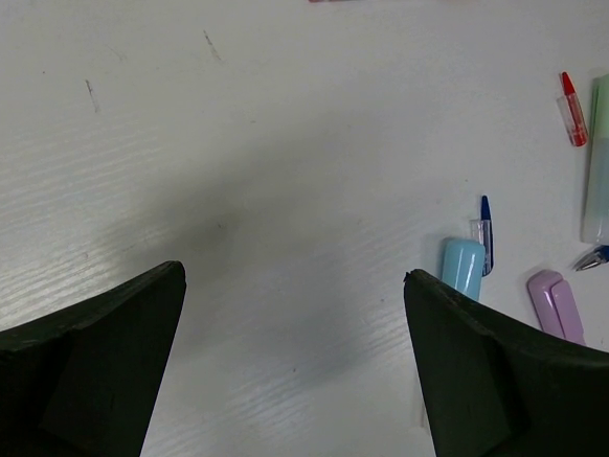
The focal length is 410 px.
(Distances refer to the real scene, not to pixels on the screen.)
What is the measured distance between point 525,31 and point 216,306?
0.266 metres

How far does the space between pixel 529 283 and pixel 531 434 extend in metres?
0.233

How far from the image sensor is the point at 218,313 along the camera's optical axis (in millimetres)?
215

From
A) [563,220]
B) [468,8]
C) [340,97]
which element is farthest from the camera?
[563,220]

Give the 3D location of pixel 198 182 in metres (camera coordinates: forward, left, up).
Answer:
(0.213, 0.055, 0.024)

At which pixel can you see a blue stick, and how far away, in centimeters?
(463,268), 23.8 centimeters

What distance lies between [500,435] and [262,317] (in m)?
0.159

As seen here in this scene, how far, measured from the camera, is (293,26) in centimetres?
22.7

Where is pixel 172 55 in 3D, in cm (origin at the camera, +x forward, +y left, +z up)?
(20.9, 6.7, 8.8)

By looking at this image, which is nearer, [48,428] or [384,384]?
[48,428]

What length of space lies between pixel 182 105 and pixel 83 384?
0.158 metres

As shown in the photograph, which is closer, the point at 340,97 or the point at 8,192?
the point at 8,192

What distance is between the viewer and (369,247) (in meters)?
0.239

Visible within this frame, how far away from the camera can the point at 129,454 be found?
109mm

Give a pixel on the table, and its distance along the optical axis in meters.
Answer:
(235, 132), 0.218 meters

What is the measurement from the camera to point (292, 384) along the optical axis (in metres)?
0.226

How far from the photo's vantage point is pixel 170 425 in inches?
8.20

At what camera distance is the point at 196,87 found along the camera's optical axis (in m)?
0.212

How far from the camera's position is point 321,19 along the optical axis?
0.232 metres
